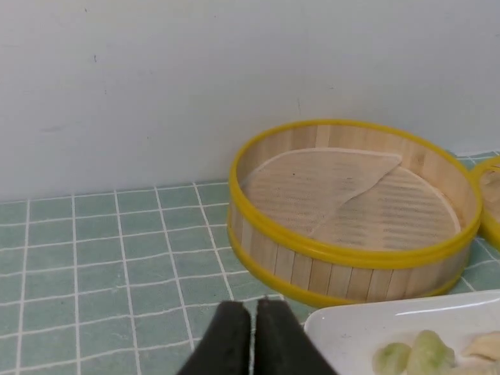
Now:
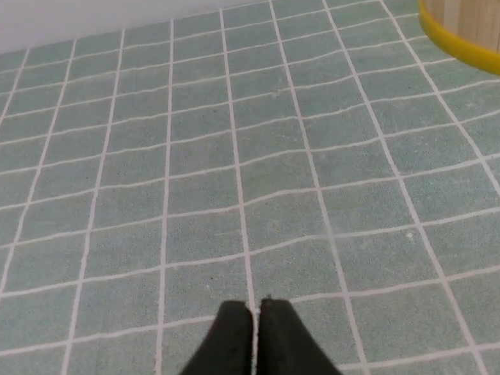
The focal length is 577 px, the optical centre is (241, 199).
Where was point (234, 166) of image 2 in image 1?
[76, 361]
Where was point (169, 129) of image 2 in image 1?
[22, 318]
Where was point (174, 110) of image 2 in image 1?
[26, 298]
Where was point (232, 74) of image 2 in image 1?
[79, 265]
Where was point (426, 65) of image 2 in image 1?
[228, 275]
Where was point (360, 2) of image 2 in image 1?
[186, 207]
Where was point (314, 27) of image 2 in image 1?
[149, 225]
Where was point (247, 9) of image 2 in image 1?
[95, 198]
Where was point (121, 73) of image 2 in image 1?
out of view
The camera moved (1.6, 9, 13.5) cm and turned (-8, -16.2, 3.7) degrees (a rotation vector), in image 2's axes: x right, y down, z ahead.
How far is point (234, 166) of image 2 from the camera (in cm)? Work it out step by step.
In image 1: (76, 361)
Lens distortion: small
With the camera's turn undone = (76, 361) rotated by (8, 16.2, -3.7) degrees = (253, 277)
Parallax in y = 277 - 166 = 111 px
Pixels from centre = 277 - 199 = 78 px
Depth = (focal length × move down - pixels from centre × move ahead) / parallax = (577 × 9 - 78 × 13.5) / 111 = (5193 - 1053) / 111 = 4140 / 111 = 37.3 cm
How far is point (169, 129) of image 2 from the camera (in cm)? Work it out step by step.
In image 1: (22, 318)
Lens distortion: small
With the camera's turn undone = (22, 318) rotated by (8, 16.2, -3.7) degrees = (202, 238)
Parallax in y = 238 - 129 = 109 px
Pixels from centre = 238 - 199 = 39 px
Depth = (focal length × move down - pixels from centre × move ahead) / parallax = (577 × 9 - 39 × 13.5) / 109 = (5193 - 526.5) / 109 = 4666.5 / 109 = 42.8 cm
